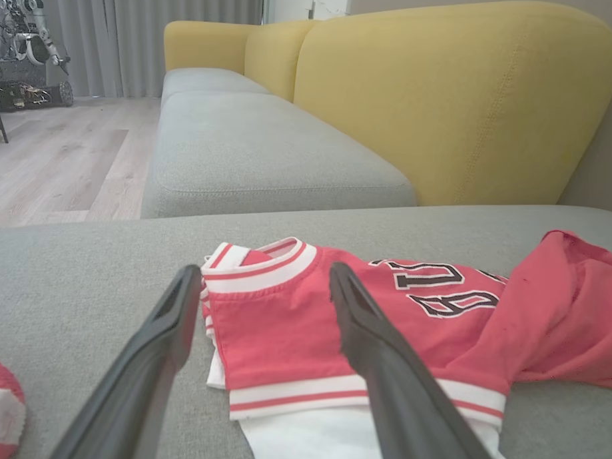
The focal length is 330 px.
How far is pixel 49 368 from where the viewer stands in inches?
7.26

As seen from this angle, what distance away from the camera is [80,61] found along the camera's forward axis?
2.85 m

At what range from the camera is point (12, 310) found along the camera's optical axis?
222 mm

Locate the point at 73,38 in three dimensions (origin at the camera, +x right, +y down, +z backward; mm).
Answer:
(-2116, -1767, -2750)

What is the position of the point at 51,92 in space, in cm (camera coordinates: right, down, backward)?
(-208.5, -114.5, -244.3)

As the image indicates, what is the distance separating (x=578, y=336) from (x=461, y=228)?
0.21 metres

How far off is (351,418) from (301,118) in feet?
3.24

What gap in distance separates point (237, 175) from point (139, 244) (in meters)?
0.31

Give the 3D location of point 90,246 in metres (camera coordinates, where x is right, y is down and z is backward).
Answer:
(-0.225, 0.018, -0.313)

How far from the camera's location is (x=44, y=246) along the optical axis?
30.6cm

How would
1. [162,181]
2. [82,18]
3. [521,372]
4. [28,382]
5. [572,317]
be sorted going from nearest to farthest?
[28,382], [521,372], [572,317], [162,181], [82,18]

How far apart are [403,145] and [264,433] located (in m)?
0.77

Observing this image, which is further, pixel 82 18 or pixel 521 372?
pixel 82 18

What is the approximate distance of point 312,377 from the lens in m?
0.20

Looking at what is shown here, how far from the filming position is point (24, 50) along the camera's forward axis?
2.32 m

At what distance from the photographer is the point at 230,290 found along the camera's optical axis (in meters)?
0.20

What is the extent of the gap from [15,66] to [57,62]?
0.31 meters

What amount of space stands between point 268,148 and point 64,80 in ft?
9.52

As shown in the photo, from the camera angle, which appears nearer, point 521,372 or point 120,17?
point 521,372

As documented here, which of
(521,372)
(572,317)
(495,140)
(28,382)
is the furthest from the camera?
(495,140)

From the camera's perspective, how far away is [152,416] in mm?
64

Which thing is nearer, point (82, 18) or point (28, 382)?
point (28, 382)

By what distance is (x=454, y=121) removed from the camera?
693 mm
